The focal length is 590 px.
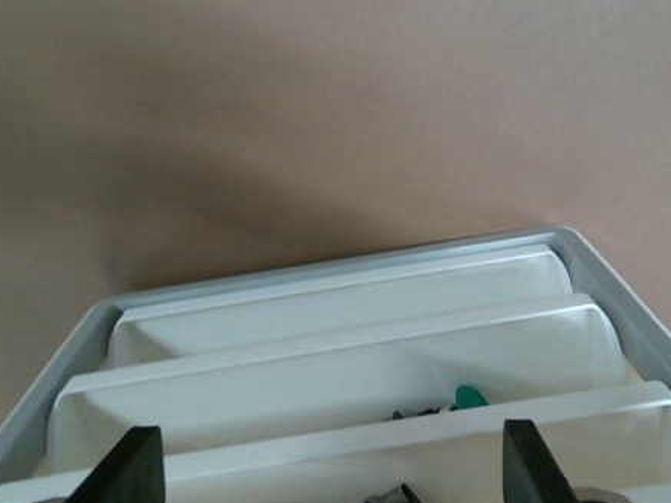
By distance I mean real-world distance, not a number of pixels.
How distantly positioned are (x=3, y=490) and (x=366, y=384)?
0.148 metres

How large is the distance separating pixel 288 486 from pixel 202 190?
0.178m

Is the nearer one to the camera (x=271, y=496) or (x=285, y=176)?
(x=271, y=496)

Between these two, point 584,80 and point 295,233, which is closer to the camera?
point 584,80

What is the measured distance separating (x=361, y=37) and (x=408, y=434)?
0.638 feet

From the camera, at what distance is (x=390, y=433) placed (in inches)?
8.40

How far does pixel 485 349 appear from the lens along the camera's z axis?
10.70 inches

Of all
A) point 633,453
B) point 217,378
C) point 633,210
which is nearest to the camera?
point 633,453

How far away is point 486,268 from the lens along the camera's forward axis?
0.326m

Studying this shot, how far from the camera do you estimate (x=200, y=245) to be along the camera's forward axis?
0.354 meters

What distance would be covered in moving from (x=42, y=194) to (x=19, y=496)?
175mm

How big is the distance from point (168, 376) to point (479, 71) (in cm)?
21.6

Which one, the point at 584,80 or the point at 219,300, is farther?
the point at 219,300

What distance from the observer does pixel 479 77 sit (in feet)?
0.996

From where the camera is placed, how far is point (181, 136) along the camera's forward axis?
32.4 cm

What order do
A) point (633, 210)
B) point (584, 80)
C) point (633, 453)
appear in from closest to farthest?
point (633, 453) < point (584, 80) < point (633, 210)

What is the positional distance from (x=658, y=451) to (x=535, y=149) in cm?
17.1

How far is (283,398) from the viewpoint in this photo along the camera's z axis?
28.7 centimetres

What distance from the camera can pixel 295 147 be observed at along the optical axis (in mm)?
325

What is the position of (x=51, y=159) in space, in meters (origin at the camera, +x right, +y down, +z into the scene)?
(-0.156, -0.051, 0.332)

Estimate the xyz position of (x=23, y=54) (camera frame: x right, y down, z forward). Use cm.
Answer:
(-15.9, -10.1, 30.6)

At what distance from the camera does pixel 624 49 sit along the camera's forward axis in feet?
0.964

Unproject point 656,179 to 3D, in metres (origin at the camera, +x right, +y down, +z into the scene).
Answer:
(0.184, -0.041, 0.325)
